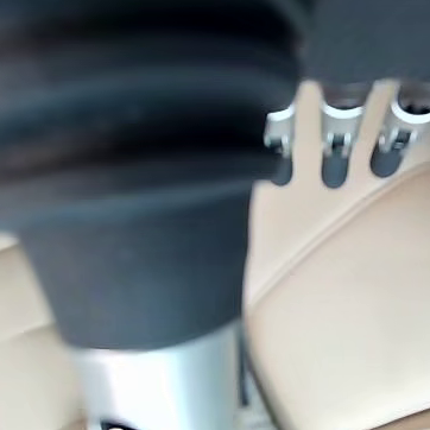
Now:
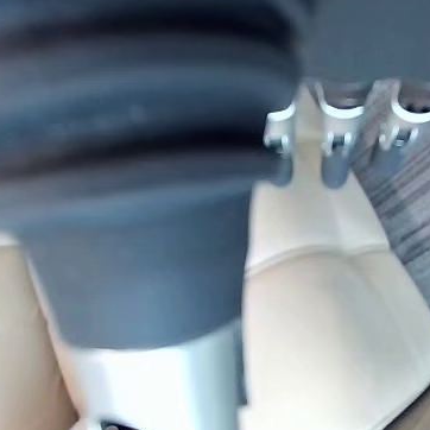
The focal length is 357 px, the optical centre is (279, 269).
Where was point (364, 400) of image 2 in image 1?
out of view
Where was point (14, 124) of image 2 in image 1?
on the gripper
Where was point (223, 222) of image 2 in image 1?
on the gripper
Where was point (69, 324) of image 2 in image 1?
on the gripper
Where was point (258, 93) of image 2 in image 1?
on the gripper
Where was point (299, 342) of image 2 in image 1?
out of view
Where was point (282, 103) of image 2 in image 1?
on the gripper
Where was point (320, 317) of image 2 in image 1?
out of view
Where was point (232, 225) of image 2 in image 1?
on the gripper
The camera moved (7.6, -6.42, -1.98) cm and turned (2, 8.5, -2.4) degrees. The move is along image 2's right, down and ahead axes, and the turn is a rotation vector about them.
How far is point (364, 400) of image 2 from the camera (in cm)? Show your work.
Same point in image 1: out of view, so can't triangulate
Estimated depth ≈ 32.9 cm
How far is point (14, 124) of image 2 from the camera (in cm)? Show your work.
Same point in image 1: it moves with the camera, so can't triangulate
Estimated depth ≈ 5.2 cm
